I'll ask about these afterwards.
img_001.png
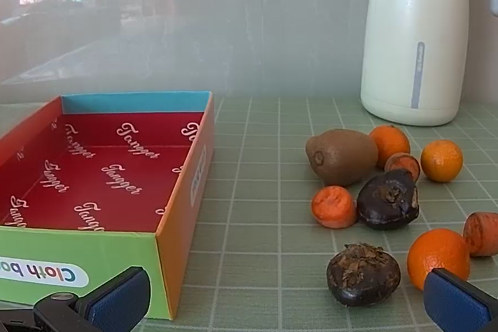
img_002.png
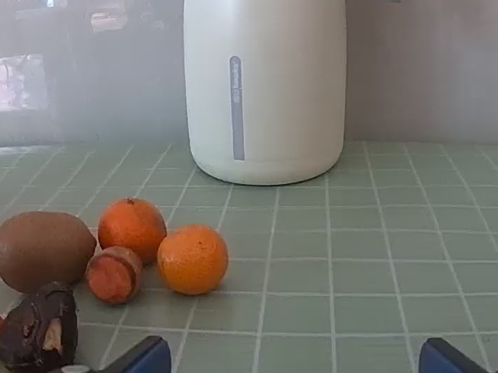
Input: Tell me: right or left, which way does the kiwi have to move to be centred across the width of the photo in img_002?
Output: right
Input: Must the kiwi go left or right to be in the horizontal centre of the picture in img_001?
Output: left
